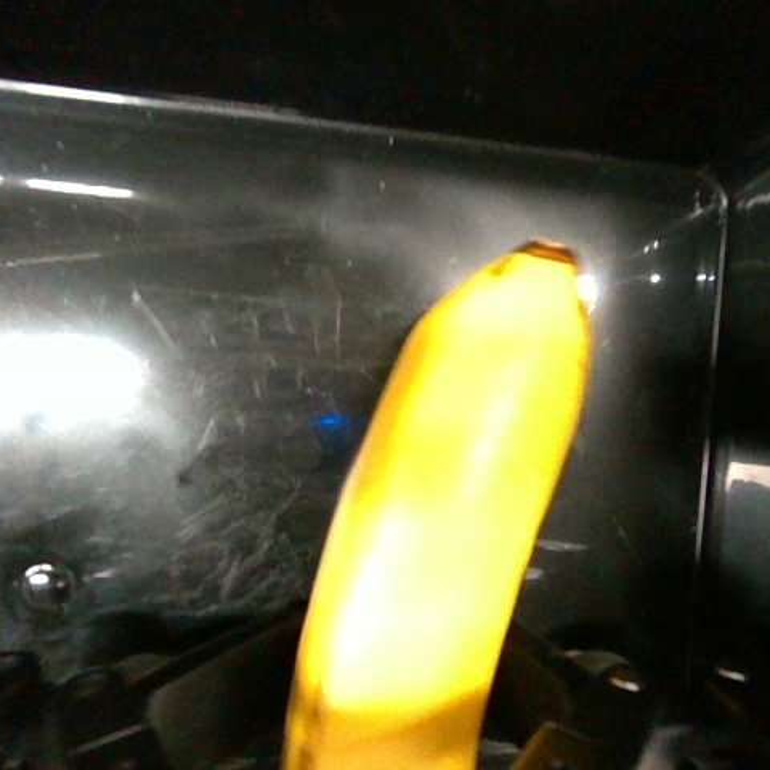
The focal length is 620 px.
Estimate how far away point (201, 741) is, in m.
0.09
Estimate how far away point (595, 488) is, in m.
0.15
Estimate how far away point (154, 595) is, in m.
0.14
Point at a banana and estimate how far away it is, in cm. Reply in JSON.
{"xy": [449, 485], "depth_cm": 10.5}
